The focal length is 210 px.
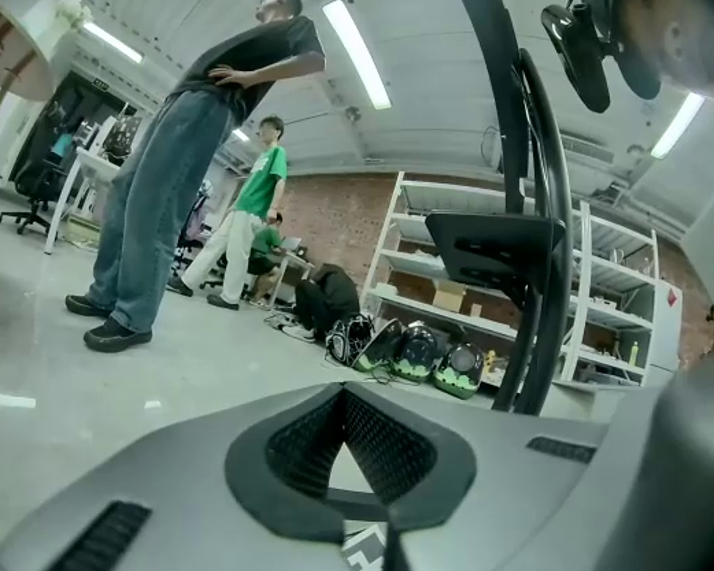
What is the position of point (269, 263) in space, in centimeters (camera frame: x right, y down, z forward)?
(-102.3, -26.0, 228.3)

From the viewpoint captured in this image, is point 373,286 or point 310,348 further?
point 373,286

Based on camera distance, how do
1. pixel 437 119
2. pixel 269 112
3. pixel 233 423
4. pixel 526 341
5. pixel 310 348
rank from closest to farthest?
pixel 233 423 < pixel 526 341 < pixel 310 348 < pixel 437 119 < pixel 269 112

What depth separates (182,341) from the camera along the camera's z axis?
0.71m

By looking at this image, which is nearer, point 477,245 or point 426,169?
point 477,245

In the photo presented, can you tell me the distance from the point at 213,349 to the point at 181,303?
752mm

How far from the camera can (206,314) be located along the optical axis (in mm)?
1224

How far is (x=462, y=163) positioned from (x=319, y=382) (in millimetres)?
3422

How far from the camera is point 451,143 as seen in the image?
2.44m

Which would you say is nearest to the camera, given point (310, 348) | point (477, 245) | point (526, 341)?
point (477, 245)

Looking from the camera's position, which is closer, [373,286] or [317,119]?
[373,286]

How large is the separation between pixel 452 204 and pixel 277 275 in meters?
2.26

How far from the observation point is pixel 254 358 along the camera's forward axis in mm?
913

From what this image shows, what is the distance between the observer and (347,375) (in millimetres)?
1155

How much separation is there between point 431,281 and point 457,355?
1.18 metres

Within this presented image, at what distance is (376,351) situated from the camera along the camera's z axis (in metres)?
1.30

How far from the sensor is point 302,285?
5.399 ft

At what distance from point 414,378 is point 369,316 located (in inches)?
22.26

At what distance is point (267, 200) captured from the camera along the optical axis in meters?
1.60

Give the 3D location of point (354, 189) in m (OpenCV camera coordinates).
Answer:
(-0.028, -1.582, 3.238)

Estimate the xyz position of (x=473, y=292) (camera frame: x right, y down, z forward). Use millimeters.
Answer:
(1366, 79, 2292)

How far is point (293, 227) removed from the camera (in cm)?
352.9

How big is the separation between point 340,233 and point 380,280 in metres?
1.03
